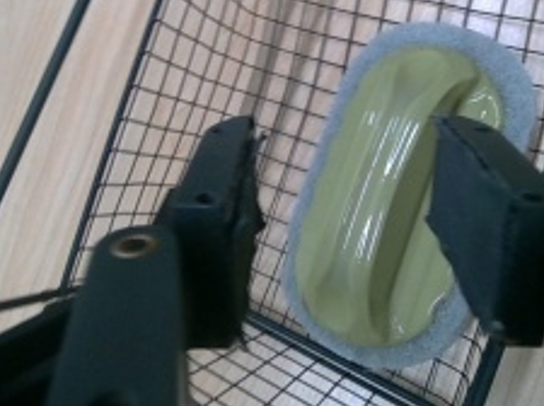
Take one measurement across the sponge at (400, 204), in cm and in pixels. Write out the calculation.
True span ≈ 13.4 cm
Opposite edges: (349, 357), (461, 28)
Span in pixels = √((461 − 349)² + (357 − 28)²) = 348 px
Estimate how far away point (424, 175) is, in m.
0.18
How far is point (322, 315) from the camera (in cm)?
19.1
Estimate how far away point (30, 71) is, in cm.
33.3
